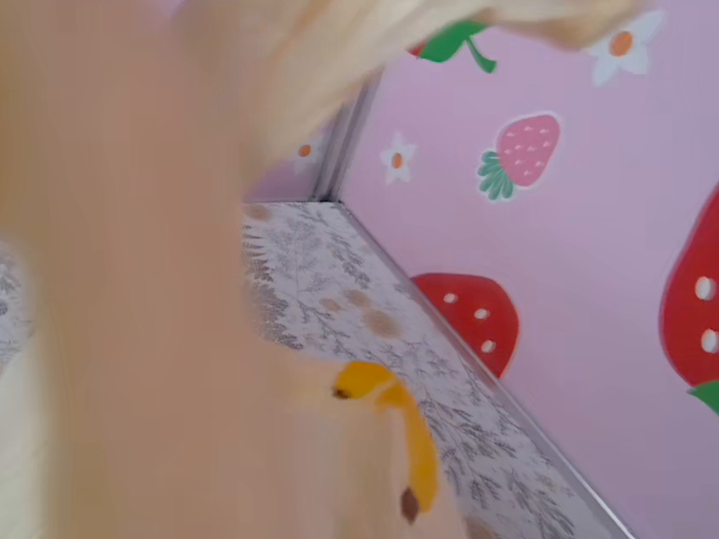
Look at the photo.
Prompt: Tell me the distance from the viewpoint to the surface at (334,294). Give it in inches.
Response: The surface at (334,294) sits about 25.8 in away.

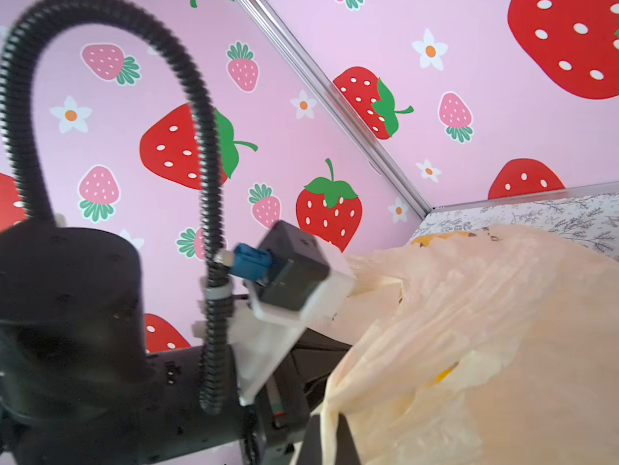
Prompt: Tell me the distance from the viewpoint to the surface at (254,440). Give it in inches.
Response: The surface at (254,440) sits about 7.3 in away.

